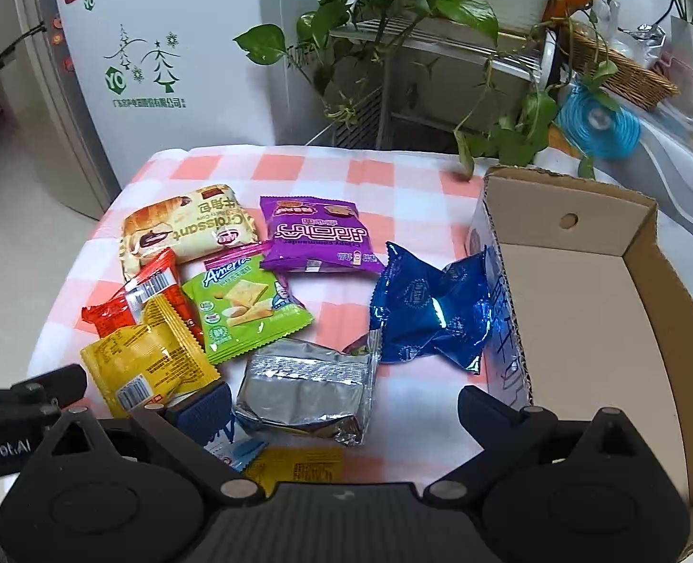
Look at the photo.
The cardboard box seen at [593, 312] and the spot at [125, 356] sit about 35.8 cm from each other.
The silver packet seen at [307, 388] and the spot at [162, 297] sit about 11.0 cm from each other.
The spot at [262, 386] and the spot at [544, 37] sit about 43.8 cm from each other.
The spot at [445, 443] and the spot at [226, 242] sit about 22.5 cm from each other.
